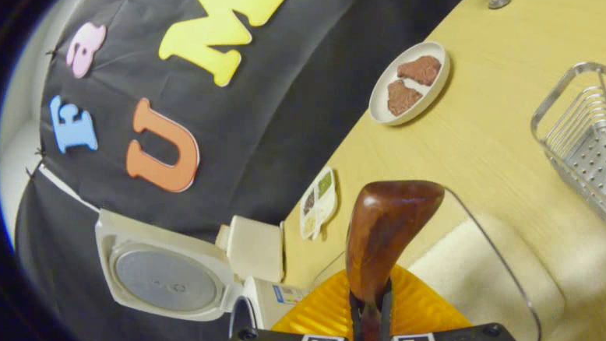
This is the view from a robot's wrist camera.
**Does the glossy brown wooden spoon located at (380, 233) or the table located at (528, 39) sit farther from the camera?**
The table, by depth.

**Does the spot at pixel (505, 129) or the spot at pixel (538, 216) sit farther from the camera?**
The spot at pixel (505, 129), by depth.

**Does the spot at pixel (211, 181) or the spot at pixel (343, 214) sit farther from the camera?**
The spot at pixel (211, 181), by depth.

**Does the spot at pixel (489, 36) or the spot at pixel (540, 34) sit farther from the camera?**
The spot at pixel (489, 36), by depth.

